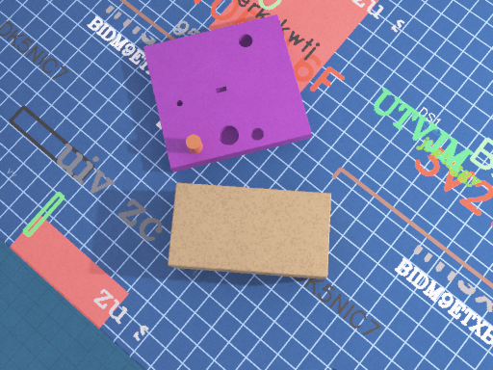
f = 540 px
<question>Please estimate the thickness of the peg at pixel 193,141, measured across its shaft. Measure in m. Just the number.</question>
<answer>0.013</answer>
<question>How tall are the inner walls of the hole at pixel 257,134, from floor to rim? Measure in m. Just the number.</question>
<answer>0.006</answer>
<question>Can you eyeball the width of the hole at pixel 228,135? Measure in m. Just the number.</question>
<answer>0.018</answer>
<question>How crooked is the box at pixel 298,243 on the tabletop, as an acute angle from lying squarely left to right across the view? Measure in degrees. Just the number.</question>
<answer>4</answer>
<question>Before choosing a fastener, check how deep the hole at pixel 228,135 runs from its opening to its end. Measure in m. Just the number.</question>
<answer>0.009</answer>
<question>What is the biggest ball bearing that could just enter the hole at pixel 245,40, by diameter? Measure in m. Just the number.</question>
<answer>0.013</answer>
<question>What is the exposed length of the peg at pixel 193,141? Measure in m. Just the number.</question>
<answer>0.015</answer>
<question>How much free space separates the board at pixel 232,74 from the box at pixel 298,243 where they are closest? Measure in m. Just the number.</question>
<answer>0.019</answer>
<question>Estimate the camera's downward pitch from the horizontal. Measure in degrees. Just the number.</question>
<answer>78</answer>
